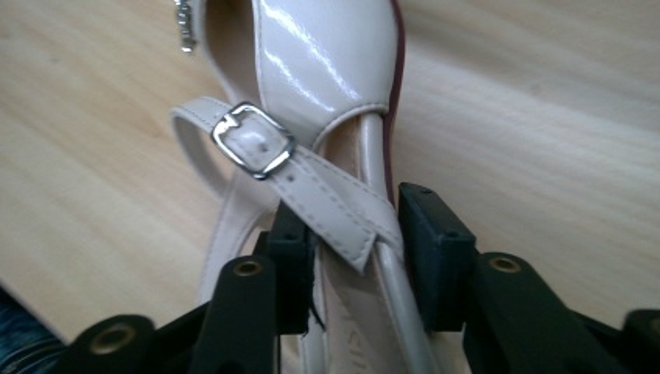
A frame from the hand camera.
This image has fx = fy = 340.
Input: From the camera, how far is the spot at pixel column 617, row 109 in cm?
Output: roughly 14.0 centimetres
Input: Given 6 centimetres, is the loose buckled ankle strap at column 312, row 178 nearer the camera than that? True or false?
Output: false
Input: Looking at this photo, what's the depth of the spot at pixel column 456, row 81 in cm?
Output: roughly 15.7 centimetres
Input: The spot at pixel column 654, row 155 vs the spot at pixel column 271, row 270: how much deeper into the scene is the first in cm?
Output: roughly 6.7 centimetres
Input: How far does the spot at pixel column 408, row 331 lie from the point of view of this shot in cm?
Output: roughly 7.6 centimetres
